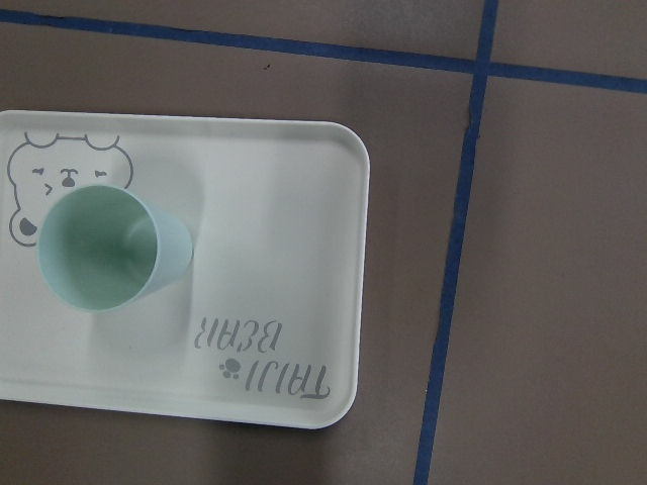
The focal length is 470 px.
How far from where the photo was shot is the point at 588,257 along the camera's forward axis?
1.101 feet

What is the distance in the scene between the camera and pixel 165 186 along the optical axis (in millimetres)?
361

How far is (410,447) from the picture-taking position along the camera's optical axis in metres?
0.341

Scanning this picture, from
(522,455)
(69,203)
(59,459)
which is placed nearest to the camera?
(69,203)

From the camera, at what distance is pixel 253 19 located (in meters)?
0.359

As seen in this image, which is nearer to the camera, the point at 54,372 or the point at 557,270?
the point at 557,270

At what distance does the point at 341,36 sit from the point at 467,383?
0.899ft

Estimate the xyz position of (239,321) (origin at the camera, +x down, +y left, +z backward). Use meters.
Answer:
(0.061, 0.065, -0.353)

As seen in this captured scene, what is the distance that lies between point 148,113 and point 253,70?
0.089 m

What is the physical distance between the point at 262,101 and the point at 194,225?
0.108 meters

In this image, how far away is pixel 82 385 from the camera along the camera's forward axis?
0.361m

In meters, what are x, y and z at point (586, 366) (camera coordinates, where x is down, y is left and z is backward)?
(0.090, -0.187, -0.334)

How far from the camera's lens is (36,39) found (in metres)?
0.372

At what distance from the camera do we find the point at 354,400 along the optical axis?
1.130ft

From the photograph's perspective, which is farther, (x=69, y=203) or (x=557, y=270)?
(x=557, y=270)

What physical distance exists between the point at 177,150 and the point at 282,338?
0.166 m

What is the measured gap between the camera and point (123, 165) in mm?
364

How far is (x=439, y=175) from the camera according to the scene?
0.345m

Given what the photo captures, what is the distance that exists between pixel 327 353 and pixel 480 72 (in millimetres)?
237

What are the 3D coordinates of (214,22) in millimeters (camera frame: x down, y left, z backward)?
(-169, 85, -361)

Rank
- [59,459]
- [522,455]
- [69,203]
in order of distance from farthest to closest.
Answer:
1. [59,459]
2. [522,455]
3. [69,203]

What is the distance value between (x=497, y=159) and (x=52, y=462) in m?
0.411

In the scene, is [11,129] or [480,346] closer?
[480,346]
